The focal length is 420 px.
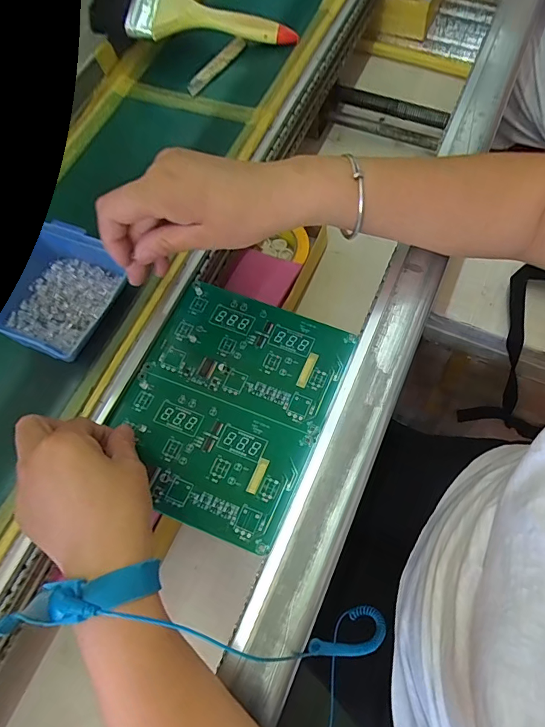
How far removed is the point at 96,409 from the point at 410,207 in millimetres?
311

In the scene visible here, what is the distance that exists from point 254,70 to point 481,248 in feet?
1.25

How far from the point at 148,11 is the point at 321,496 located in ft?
1.94

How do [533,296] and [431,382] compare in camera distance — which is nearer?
[533,296]

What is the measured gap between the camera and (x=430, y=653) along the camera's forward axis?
0.33m

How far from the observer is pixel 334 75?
621 mm

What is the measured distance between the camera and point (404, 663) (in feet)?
1.18

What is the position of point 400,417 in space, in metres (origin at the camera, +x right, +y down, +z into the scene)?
(0.344, 0.151, 1.058)

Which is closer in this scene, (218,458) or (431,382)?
(218,458)

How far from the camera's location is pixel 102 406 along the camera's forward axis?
38.8 centimetres

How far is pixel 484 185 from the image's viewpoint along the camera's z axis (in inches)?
12.89

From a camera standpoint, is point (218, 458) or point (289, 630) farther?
point (218, 458)

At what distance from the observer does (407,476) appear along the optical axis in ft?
1.81

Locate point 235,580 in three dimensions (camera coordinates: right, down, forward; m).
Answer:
(-0.035, 0.222, 0.410)

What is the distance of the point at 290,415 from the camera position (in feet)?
1.17

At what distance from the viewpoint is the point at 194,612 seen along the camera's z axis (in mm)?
394

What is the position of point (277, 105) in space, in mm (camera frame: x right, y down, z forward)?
(13, -291, 525)

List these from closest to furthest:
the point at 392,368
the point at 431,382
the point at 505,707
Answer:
the point at 505,707 → the point at 392,368 → the point at 431,382

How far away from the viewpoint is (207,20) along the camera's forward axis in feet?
1.92

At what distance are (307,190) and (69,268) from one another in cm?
24.2

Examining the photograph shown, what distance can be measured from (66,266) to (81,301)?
4.3 centimetres

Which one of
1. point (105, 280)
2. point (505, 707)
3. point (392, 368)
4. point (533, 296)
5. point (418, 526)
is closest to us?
point (505, 707)

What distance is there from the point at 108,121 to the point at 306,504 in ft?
1.73
